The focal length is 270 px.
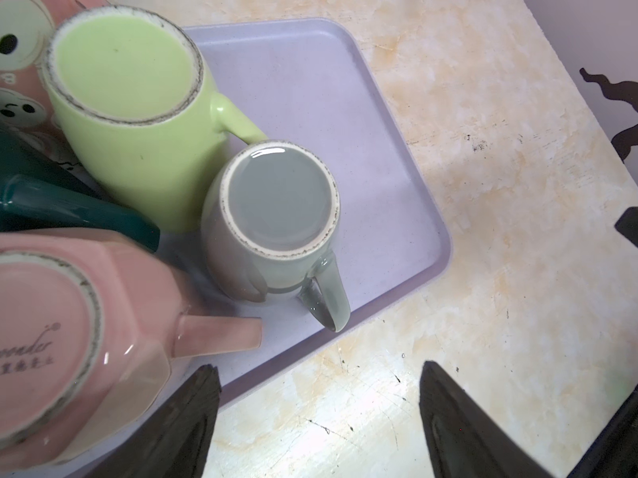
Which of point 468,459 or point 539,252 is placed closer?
point 468,459

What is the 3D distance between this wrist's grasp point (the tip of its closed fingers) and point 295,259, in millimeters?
42

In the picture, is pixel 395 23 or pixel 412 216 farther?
pixel 395 23

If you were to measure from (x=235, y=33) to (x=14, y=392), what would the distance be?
0.275 metres

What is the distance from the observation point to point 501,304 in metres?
0.272

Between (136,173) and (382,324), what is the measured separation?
0.199 m

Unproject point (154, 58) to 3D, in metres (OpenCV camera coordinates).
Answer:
(-0.069, -0.071, 0.108)

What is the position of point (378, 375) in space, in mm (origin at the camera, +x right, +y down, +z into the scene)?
(47, 101, 217)

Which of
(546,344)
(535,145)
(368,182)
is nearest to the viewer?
(368,182)

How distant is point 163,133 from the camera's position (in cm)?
11.1

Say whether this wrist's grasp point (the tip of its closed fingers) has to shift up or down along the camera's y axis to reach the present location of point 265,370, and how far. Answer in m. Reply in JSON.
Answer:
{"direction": "down", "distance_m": 0.038}

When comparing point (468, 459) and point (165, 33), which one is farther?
point (165, 33)

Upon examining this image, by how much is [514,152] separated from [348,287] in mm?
283

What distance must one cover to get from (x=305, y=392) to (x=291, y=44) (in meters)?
0.295

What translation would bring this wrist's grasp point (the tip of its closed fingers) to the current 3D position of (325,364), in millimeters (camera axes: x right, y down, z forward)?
(6, 42, 109)

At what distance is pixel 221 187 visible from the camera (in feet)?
0.350

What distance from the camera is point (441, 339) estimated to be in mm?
242

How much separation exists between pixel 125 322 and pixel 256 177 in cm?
6.7

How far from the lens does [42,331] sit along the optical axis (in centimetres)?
7.4

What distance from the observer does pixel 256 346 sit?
0.142 meters

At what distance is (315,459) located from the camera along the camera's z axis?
19.0 cm

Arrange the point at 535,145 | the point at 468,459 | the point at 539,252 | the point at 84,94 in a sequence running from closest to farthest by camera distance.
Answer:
1. the point at 468,459
2. the point at 84,94
3. the point at 539,252
4. the point at 535,145

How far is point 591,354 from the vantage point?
11.56 inches

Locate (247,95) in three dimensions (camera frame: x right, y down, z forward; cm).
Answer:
(-6.4, -11.9, 23.2)

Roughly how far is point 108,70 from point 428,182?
26.7 cm

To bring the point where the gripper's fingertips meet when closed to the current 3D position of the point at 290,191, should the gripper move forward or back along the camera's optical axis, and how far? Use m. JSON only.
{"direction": "forward", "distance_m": 0.021}

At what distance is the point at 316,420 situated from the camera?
196mm
